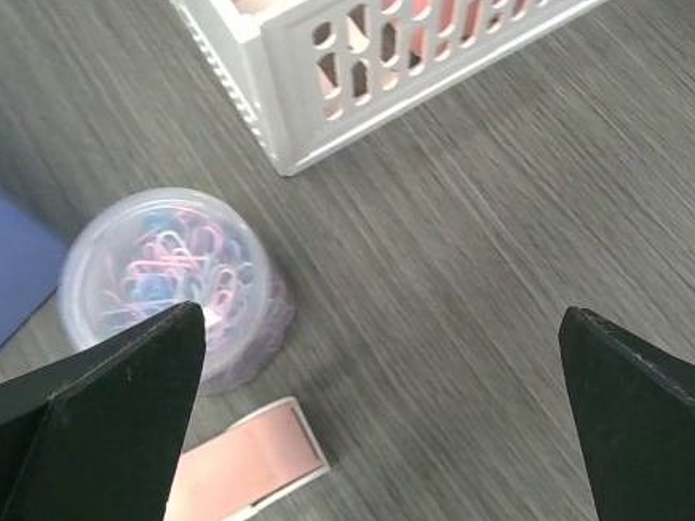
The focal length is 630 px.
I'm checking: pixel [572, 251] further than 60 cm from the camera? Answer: No
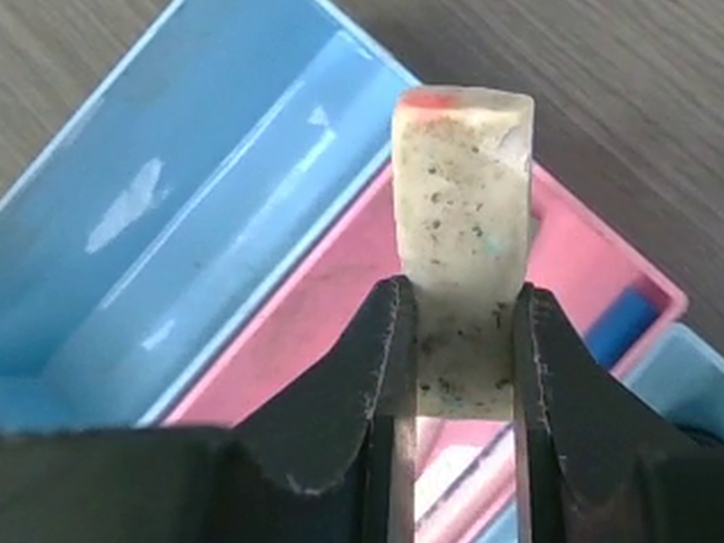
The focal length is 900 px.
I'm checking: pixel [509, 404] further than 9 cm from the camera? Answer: Yes
